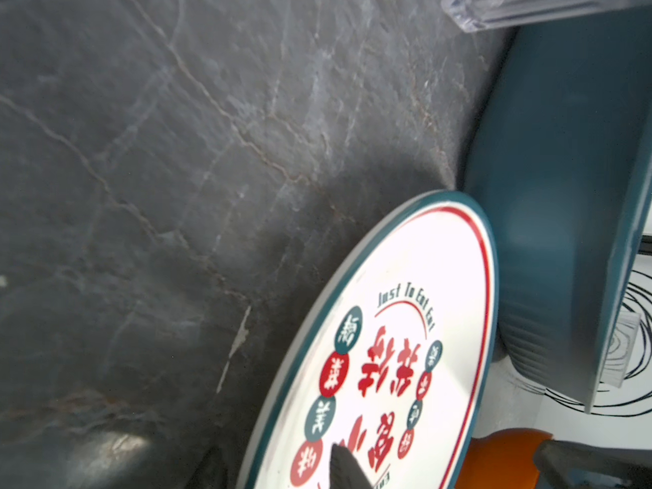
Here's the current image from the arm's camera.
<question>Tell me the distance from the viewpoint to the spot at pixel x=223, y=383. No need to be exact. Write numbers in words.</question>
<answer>nine centimetres</answer>
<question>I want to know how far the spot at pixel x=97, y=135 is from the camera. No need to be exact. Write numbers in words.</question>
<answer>six centimetres</answer>
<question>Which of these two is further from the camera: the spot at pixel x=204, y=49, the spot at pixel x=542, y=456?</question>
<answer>the spot at pixel x=542, y=456</answer>
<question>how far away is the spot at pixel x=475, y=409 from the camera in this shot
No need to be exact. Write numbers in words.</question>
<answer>twenty-three centimetres</answer>
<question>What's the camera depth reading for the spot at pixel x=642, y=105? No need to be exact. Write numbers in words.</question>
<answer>fourteen centimetres</answer>
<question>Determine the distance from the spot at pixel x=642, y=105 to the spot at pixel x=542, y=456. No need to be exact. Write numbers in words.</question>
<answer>seventeen centimetres</answer>
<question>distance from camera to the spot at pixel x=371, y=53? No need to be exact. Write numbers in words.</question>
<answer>thirteen centimetres</answer>
